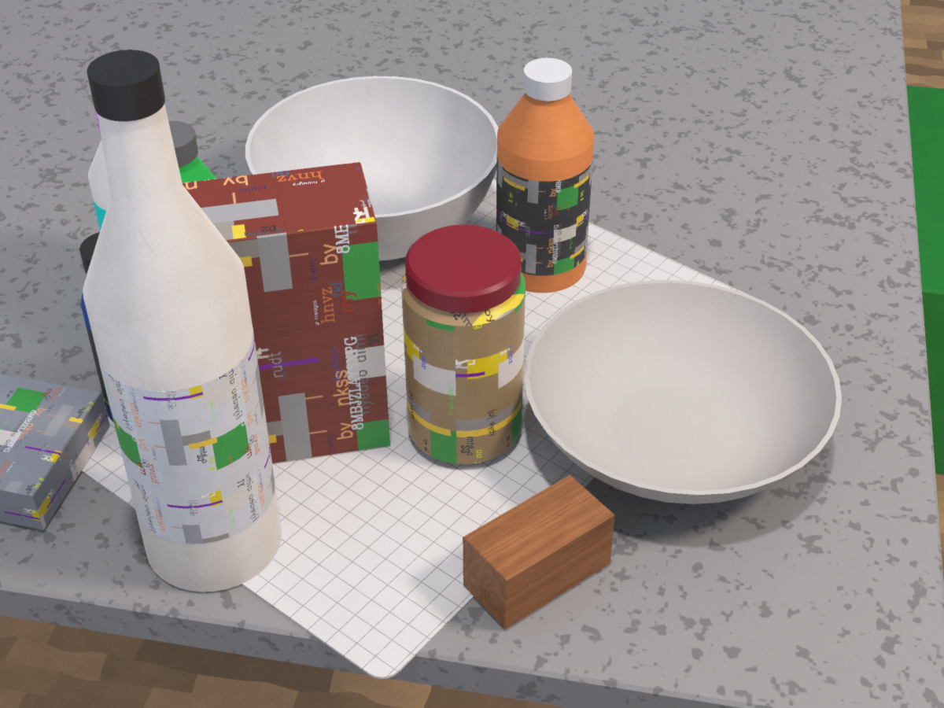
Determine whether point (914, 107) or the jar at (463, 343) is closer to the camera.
the jar at (463, 343)
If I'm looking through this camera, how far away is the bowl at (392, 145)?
approximately 103.8 cm
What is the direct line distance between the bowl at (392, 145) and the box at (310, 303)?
approximately 31.3 cm
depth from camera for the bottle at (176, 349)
approximately 64.1 cm
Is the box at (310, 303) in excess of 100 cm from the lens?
no
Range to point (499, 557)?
approximately 72.1 cm
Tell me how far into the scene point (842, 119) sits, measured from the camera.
approximately 111.1 cm
